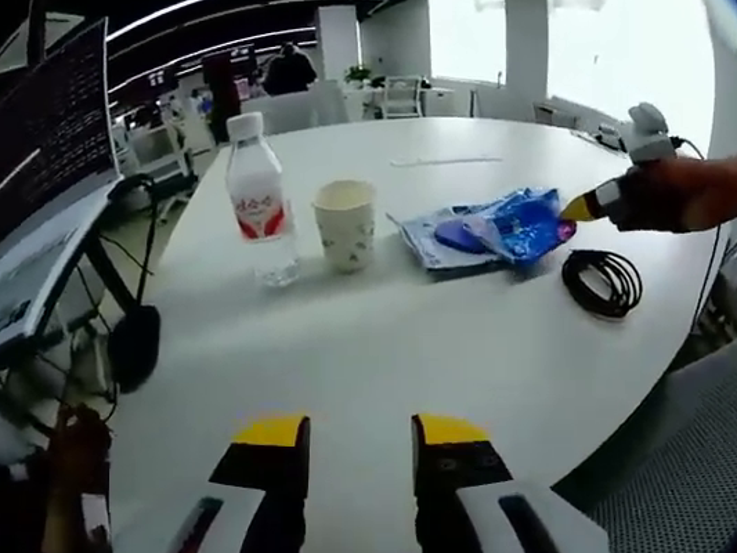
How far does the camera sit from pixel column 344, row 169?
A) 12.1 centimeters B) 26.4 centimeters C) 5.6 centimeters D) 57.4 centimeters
D

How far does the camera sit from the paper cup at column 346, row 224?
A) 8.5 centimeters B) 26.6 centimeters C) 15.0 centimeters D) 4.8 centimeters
B

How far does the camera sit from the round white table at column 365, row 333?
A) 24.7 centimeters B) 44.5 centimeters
A

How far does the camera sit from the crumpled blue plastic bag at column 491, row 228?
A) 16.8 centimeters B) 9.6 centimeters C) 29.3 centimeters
C

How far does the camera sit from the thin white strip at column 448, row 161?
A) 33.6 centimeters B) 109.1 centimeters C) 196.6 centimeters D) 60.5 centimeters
D

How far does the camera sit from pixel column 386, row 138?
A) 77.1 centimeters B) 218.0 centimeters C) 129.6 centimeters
A

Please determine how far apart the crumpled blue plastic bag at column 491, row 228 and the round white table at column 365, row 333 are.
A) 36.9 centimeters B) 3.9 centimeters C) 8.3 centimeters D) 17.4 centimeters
D

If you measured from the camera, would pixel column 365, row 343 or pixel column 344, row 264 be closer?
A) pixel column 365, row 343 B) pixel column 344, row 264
A

